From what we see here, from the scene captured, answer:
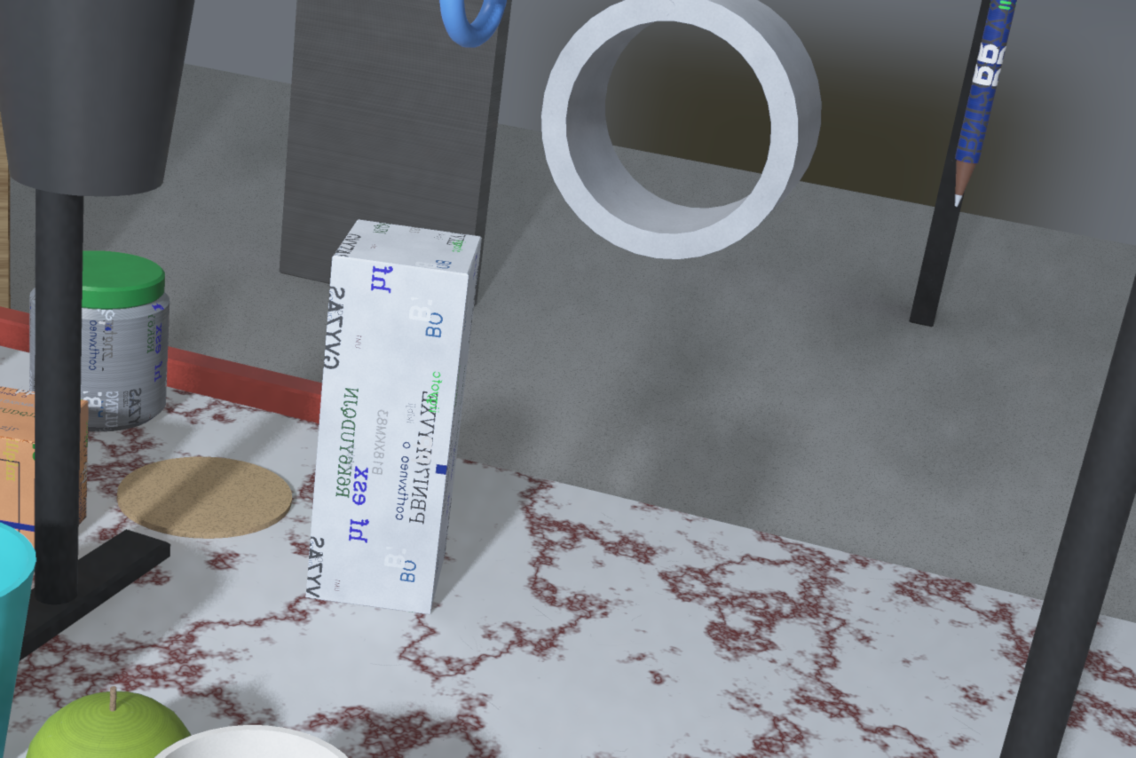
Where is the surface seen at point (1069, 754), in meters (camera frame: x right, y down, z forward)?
(0.261, 0.195, 0.769)

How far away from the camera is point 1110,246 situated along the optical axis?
15.517ft

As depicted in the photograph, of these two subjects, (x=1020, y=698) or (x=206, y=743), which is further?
(x=1020, y=698)

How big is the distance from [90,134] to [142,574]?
29.7cm

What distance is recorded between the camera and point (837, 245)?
4.278 meters

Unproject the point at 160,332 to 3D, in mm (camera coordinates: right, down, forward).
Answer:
(-269, -31, 978)

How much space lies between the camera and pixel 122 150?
60.8 cm

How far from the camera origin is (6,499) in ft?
2.600

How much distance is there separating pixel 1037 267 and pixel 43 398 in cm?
399.5

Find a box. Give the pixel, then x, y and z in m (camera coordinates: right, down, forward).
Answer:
(390, 414), at (-0.092, 0.018, 0.773)

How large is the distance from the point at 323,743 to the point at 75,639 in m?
0.249

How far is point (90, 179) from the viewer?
1.993 feet

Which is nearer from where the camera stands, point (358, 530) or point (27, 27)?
point (27, 27)

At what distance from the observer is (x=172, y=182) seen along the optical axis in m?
3.965

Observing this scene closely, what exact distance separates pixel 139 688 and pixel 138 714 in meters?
0.129

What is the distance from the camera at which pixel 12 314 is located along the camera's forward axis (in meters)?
2.142

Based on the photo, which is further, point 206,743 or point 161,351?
point 161,351

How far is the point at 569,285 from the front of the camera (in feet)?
11.730
